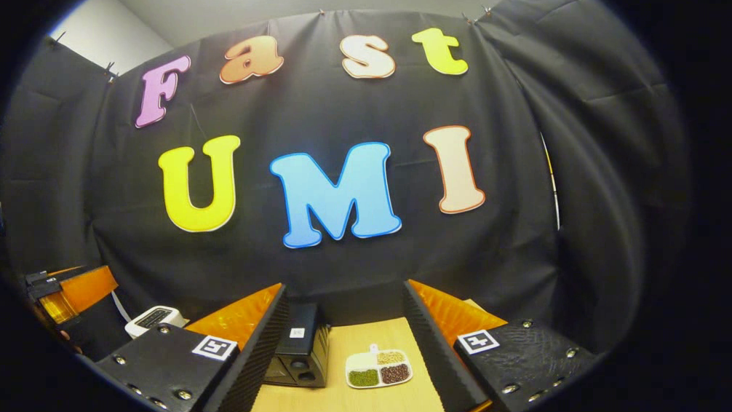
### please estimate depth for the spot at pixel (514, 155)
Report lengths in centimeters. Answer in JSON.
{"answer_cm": 62.9}

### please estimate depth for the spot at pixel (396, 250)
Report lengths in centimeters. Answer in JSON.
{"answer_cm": 66.7}

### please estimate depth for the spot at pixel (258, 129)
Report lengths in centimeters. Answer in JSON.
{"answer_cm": 56.5}

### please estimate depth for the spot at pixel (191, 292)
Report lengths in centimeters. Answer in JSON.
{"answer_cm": 56.8}

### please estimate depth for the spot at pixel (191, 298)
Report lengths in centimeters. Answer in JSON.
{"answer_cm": 56.4}

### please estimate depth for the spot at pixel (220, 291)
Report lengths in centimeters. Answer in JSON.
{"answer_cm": 60.6}

